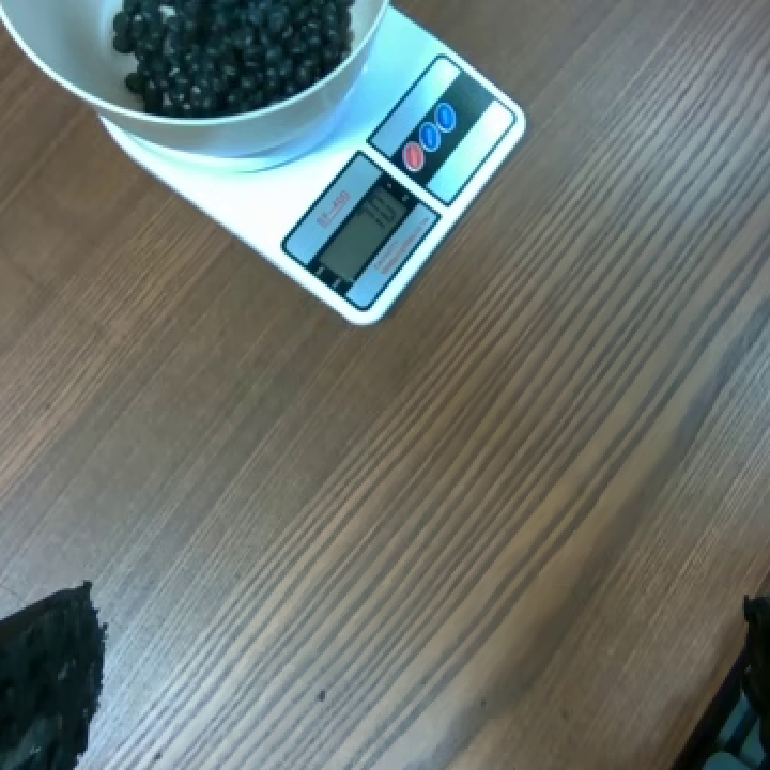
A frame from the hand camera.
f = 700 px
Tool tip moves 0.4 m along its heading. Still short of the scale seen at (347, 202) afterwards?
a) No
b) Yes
a
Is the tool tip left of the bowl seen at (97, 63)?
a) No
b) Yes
a
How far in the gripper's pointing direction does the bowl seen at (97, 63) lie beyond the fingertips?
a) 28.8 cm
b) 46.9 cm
a
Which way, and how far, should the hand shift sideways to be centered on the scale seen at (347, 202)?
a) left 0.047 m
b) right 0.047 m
a
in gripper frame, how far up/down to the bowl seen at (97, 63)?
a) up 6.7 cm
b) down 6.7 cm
a
